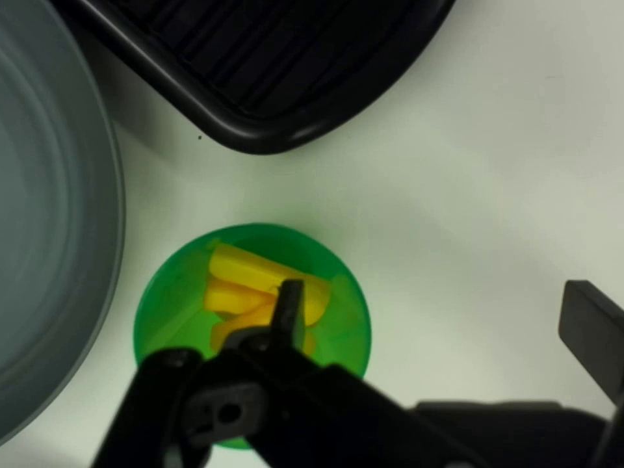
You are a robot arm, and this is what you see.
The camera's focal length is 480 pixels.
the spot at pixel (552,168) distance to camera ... 9 inches.
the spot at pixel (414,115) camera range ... 9 inches.
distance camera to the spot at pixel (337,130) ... 9 inches.
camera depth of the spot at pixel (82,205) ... 9 inches.
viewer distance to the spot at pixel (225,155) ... 9 inches.
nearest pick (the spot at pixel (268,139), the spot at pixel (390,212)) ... The spot at pixel (268,139).
